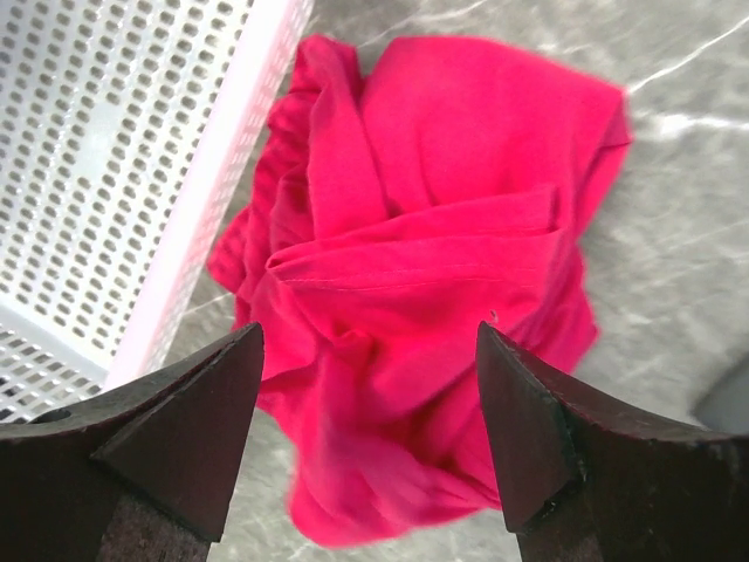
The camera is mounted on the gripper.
Q: how far is the hand from the red fabric at [427, 192] at the finger tips
Reply in plain English.
A: From the fingertips, the distance to the red fabric at [427, 192] comes to 81 millimetres.
Q: does the white basket at [136, 100] fall within 340 millimetres of gripper tips
A: yes
